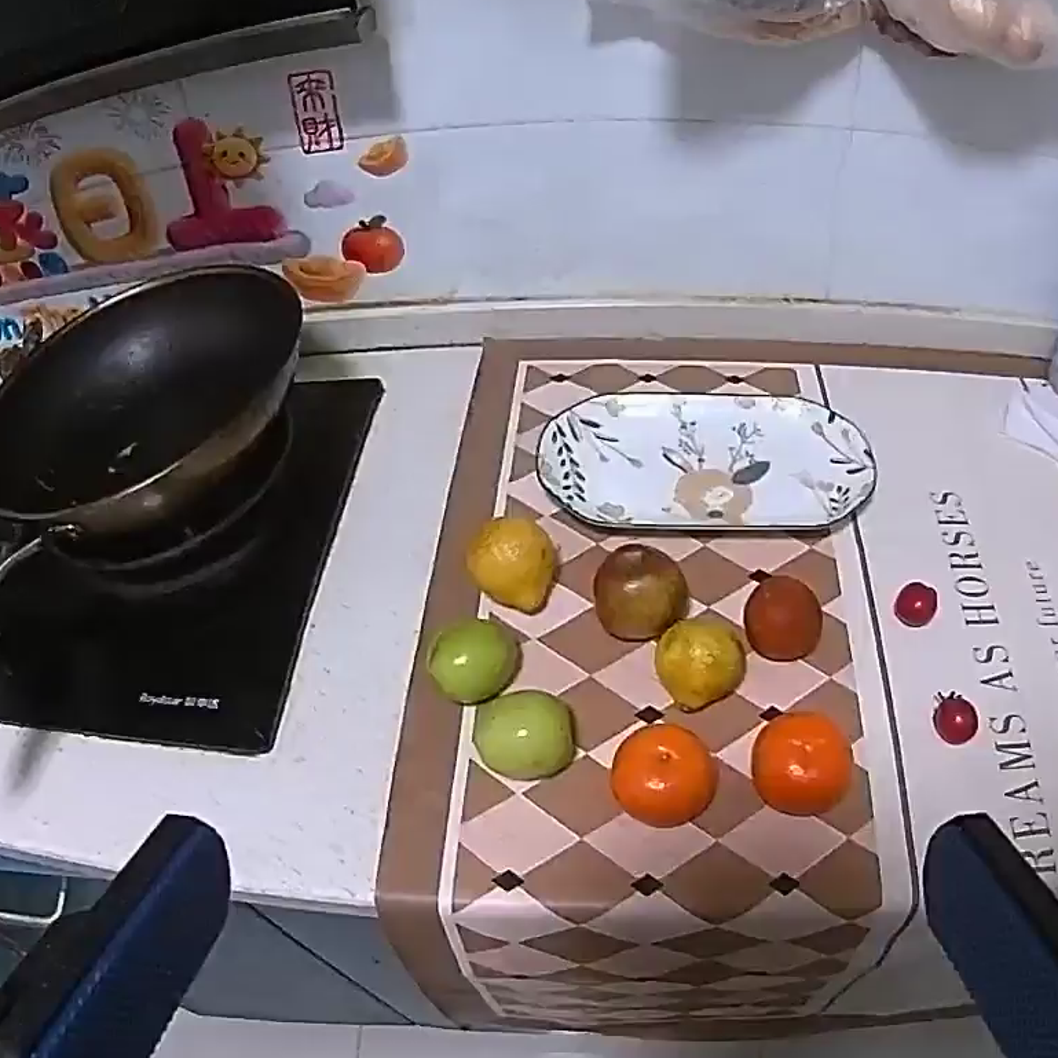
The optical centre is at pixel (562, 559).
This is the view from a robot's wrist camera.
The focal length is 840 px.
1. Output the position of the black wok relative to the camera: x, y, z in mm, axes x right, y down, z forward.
-418, -129, 680
